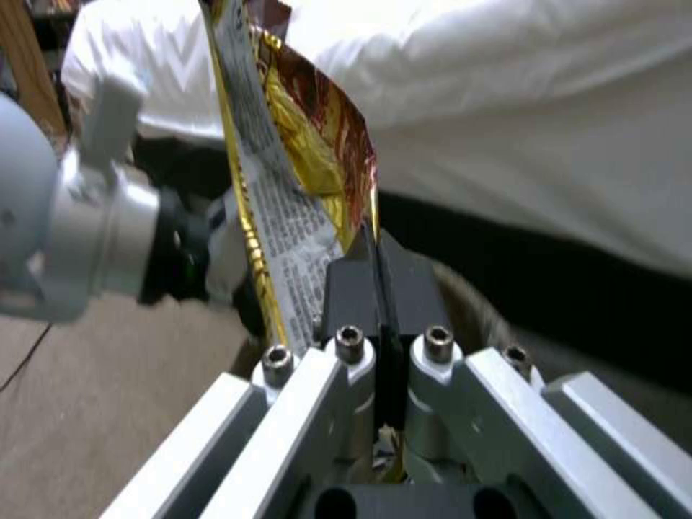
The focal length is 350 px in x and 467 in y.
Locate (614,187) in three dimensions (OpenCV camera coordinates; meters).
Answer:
(0.268, -0.054, 0.350)

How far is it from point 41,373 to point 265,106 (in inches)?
35.48

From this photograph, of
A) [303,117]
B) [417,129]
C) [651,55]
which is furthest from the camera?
[417,129]

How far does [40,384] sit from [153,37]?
23.55 inches

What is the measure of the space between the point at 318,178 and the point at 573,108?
11.99 inches

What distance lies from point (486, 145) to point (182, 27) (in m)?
0.564

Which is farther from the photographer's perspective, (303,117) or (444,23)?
(444,23)

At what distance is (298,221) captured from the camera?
0.176 metres

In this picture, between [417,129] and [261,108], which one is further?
[417,129]

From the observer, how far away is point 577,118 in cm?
34.9

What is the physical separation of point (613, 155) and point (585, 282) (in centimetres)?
13.0

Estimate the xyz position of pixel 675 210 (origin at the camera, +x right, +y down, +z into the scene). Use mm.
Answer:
(310, -35, 330)

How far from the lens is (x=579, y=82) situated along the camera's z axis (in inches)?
13.12

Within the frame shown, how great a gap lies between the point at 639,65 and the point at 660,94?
0.030 m

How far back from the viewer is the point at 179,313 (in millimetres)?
877

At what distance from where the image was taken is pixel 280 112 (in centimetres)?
17.5

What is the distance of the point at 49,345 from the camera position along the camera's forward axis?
2.714 feet

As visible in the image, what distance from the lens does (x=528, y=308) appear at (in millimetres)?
464

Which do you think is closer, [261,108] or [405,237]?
[261,108]

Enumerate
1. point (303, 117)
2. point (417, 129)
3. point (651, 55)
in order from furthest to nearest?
point (417, 129) > point (651, 55) > point (303, 117)

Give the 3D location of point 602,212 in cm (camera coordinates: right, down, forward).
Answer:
(26.5, -3.6, 36.3)

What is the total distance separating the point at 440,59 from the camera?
38.1 cm

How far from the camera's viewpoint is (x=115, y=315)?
2.917 ft
